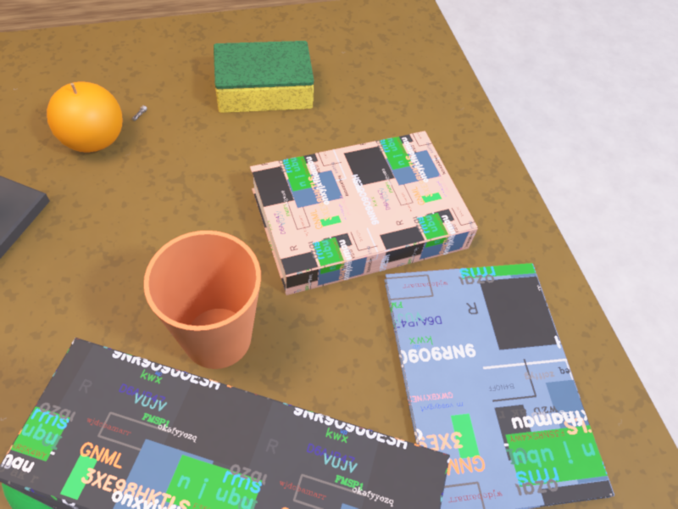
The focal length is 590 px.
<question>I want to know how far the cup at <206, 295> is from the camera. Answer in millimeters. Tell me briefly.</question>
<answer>Measured from the camera, the cup at <206, 295> is 461mm away.</answer>
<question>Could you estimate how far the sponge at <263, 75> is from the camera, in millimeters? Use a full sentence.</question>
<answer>Judging by eye, the sponge at <263, 75> is 578mm from the camera.</answer>
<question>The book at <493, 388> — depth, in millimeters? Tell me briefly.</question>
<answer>From the lens, the book at <493, 388> is about 453mm away.</answer>
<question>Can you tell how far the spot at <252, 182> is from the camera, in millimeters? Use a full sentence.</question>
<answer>In this image, the depth of the spot at <252, 182> is roughly 554mm.</answer>
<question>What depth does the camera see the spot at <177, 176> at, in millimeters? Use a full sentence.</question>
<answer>In camera coordinates, the spot at <177, 176> has a depth of 552mm.</answer>
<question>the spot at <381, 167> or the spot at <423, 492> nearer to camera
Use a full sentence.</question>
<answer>The nearer to the camera, of the spot at <381, 167> and the spot at <423, 492>, is the spot at <423, 492>.</answer>
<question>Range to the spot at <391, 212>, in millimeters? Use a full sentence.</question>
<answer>Seen from the camera, the spot at <391, 212> lies at a depth of 508mm.</answer>
